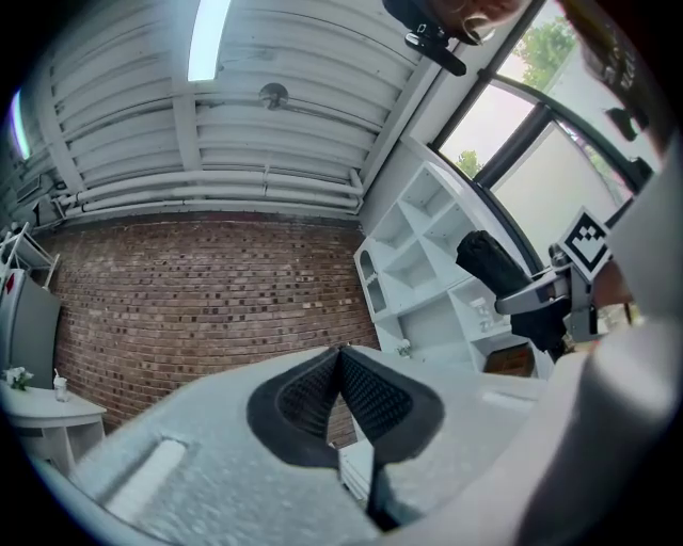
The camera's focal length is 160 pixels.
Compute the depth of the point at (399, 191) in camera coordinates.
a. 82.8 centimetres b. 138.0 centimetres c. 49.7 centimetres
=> b. 138.0 centimetres
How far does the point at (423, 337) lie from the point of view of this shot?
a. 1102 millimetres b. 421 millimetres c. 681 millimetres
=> a. 1102 millimetres
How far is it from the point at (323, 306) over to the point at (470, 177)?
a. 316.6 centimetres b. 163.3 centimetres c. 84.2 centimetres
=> b. 163.3 centimetres
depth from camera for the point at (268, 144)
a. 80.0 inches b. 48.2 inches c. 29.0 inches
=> b. 48.2 inches
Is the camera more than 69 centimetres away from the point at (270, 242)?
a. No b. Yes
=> b. Yes
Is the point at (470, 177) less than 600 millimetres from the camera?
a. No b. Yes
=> a. No
